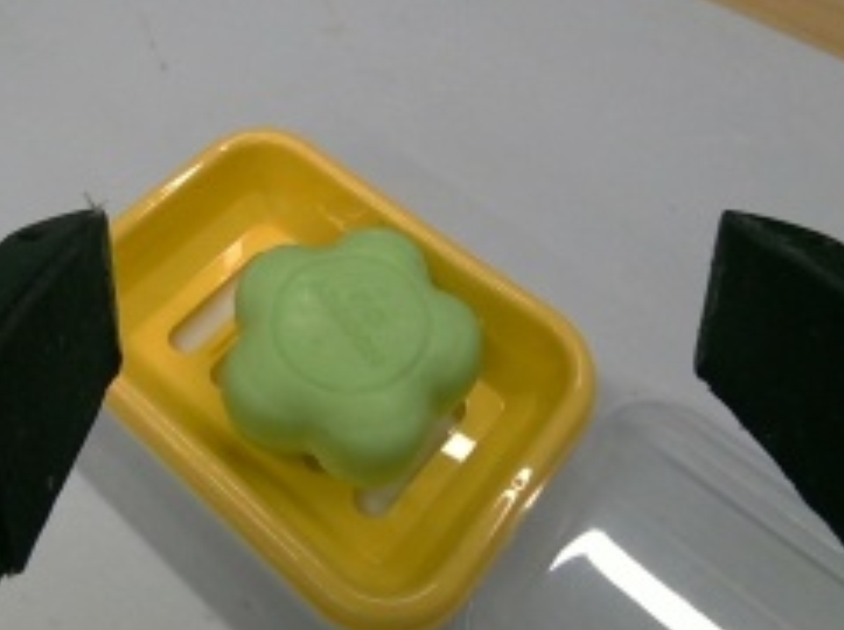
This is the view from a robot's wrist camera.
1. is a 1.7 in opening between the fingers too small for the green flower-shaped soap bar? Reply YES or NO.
YES.
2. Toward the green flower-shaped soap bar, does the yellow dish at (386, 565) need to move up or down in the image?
Up.
